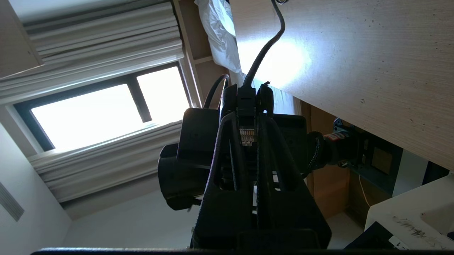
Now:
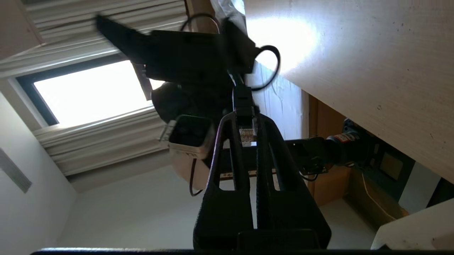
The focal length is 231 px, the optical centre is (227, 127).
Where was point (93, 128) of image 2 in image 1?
[90, 151]
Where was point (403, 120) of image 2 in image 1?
[385, 110]
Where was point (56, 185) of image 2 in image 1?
[50, 212]
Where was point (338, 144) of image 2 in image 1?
[328, 143]
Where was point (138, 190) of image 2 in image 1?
[135, 214]
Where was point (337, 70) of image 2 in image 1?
[321, 72]
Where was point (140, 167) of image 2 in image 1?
[137, 190]
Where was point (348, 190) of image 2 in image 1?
[349, 202]
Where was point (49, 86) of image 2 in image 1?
[47, 112]
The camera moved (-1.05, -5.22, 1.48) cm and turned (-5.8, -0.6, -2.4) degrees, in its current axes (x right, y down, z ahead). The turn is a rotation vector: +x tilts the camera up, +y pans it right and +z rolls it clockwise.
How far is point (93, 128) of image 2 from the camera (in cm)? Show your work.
Match in image 1: (90, 151)
Lens distortion: small
With the camera's turn undone = (90, 151) rotated by (5.8, 0.6, 2.4) degrees = (93, 122)
Parallax in y = 122 - 128 = -6 px, too small to triangulate
Estimated depth ≈ 229.0 cm
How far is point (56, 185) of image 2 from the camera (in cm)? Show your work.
Match in image 1: (50, 212)
Lens distortion: small
With the camera's turn undone = (50, 212) rotated by (5.8, 0.6, 2.4) degrees = (56, 179)
Parallax in y = 179 - 185 = -6 px, too small to triangulate
Estimated depth ≈ 226.1 cm
